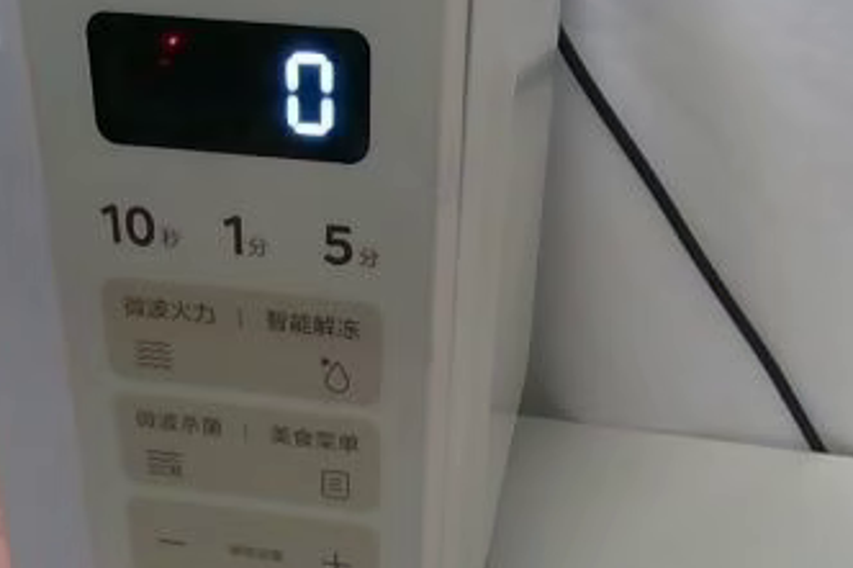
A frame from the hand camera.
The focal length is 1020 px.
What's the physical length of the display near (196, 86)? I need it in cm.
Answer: 5.2 centimeters
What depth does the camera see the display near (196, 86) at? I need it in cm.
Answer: 18.4 centimeters
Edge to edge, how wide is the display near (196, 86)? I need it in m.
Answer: 0.023 meters
